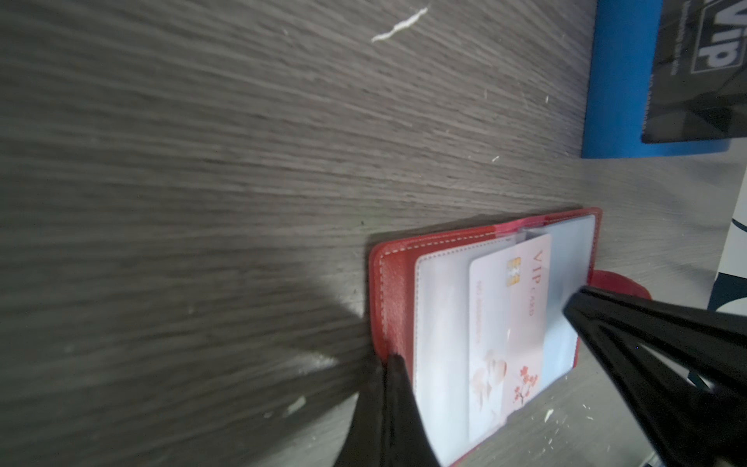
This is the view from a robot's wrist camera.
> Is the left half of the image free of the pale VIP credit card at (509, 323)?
yes
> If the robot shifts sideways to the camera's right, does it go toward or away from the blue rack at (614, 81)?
toward
